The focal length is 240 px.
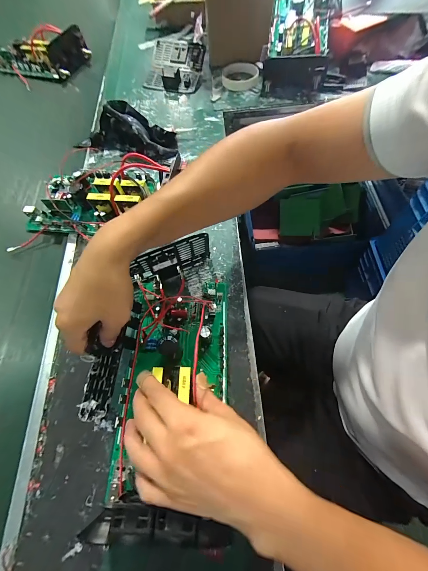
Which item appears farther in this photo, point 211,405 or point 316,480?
point 316,480

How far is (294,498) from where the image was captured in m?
0.178

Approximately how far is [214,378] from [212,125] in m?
0.510

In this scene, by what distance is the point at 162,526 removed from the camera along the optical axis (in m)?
0.220

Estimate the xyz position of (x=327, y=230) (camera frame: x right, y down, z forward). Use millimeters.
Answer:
(492, -238, 1059)

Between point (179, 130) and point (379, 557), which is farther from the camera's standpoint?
point (179, 130)

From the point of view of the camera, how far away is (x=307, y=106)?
537 mm

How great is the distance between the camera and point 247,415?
11.81 inches

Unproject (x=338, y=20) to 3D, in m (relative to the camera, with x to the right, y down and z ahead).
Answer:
(0.278, -0.593, 0.548)

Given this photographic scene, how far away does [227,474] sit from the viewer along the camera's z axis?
0.185 meters

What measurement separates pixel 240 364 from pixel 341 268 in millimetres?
930

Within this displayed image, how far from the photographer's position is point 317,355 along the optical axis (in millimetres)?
485

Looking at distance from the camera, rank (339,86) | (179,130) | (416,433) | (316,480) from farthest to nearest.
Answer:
(339,86) > (179,130) > (316,480) > (416,433)

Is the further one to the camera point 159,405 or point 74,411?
point 74,411

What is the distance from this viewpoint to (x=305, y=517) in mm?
173

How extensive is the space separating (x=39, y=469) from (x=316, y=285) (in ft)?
3.623

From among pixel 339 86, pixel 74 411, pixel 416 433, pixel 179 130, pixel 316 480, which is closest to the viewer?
pixel 416 433

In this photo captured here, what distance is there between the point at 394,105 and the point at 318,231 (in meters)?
0.961

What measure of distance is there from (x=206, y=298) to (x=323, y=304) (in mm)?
307

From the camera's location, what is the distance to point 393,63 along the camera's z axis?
550 millimetres

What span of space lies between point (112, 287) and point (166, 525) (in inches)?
8.71

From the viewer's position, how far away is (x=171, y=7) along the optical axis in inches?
24.53

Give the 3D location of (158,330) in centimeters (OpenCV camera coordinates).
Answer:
(-7.7, 6.3, 33.9)
